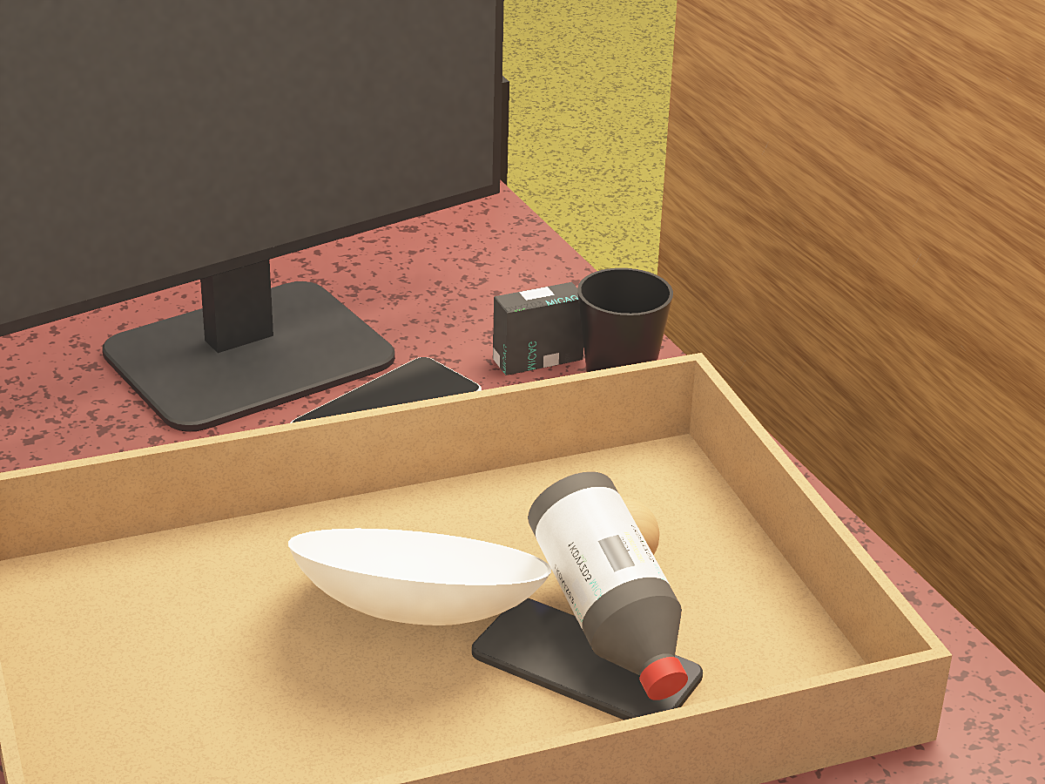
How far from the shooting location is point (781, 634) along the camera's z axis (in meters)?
1.39

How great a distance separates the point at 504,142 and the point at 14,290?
0.63 metres

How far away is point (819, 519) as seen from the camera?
1.40 meters

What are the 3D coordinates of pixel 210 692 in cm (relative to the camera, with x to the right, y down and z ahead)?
(-21.5, 20.7, 132.6)

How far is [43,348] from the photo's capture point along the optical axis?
1.71 metres

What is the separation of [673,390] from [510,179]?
2.26m

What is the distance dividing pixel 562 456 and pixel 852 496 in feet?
1.48

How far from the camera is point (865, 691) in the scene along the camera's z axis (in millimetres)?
1257

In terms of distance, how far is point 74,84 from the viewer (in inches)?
58.08

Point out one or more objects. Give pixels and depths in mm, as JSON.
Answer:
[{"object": "phone", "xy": [569, 662], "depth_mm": 1349}, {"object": "monitor", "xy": [231, 173], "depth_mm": 1596}]

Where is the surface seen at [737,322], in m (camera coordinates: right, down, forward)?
(0.228, -0.074, 2.047)

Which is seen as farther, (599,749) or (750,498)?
(750,498)

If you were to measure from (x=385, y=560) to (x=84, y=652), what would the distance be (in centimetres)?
22.9

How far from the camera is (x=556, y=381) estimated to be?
1541mm

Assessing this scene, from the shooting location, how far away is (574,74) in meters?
4.24

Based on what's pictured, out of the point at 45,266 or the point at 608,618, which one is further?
the point at 45,266

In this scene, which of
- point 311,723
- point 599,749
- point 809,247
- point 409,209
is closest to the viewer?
point 599,749

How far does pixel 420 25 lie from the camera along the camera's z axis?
1.64m
